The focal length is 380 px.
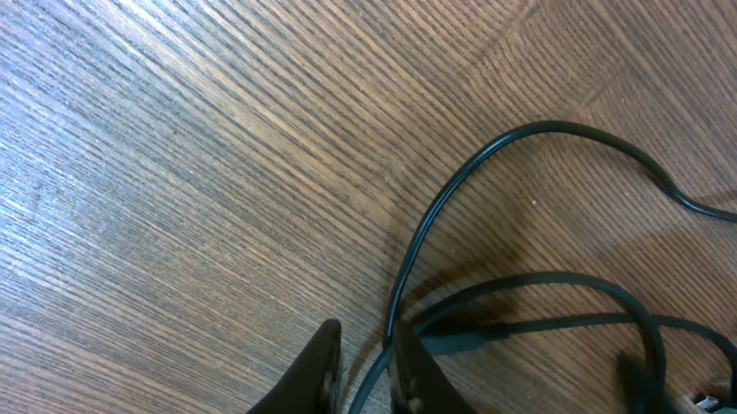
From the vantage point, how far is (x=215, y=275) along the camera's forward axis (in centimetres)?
11.9

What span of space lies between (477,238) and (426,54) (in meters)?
0.06

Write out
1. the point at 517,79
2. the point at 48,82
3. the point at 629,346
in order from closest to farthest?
1. the point at 48,82
2. the point at 517,79
3. the point at 629,346

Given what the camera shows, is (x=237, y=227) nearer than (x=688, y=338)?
Yes

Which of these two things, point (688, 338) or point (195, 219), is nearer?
point (195, 219)

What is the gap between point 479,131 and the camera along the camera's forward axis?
12.0cm

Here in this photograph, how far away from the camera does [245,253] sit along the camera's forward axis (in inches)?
4.69

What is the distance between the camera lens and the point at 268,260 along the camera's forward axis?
0.12 metres

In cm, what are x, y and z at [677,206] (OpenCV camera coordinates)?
(11.9, -0.1, 14.2)

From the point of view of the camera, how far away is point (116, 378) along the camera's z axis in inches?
4.89

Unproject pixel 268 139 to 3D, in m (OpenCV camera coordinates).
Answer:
(-0.030, -0.020, 0.110)

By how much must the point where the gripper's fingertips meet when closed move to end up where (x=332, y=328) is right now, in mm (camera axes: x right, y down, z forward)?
(-8, -6, -9)

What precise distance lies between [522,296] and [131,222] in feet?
0.45

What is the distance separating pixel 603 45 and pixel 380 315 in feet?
0.38

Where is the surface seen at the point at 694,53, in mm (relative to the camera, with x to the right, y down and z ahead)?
(110, -52, 125)

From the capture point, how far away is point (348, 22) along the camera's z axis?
10.4 centimetres

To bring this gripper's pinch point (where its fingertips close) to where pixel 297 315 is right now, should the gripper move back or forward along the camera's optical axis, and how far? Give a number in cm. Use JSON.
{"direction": "forward", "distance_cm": 3.3}

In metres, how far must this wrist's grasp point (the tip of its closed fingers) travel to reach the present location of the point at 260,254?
0.05

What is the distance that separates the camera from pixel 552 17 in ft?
0.37

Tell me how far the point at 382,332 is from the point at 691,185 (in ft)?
0.42

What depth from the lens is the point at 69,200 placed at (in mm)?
106

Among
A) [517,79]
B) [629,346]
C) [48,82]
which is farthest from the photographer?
[629,346]

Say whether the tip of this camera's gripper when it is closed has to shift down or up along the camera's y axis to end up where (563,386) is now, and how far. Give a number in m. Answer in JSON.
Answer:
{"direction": "down", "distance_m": 0.044}

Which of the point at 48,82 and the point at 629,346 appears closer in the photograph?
the point at 48,82

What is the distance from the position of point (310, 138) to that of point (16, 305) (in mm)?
102

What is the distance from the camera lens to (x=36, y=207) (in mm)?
105

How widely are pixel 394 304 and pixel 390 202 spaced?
1.46 inches
